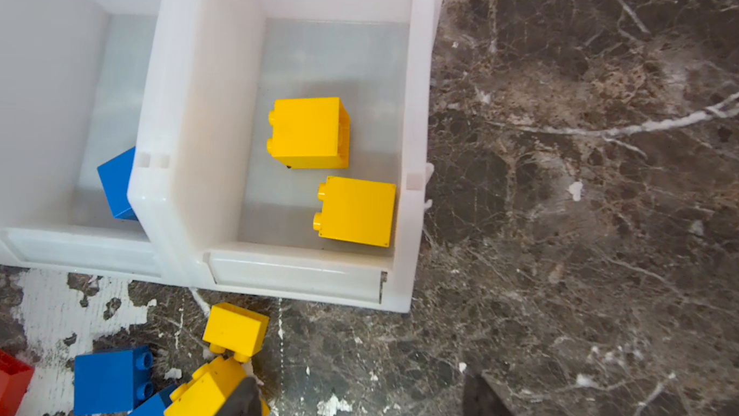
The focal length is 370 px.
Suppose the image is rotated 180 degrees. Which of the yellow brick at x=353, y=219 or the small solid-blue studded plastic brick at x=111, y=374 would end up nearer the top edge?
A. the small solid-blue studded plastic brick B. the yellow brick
A.
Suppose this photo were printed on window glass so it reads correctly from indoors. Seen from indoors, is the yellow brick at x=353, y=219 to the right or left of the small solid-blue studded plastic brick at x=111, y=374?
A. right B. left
A.
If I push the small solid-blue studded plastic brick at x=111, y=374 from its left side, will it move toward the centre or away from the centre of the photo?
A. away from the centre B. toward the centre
B.
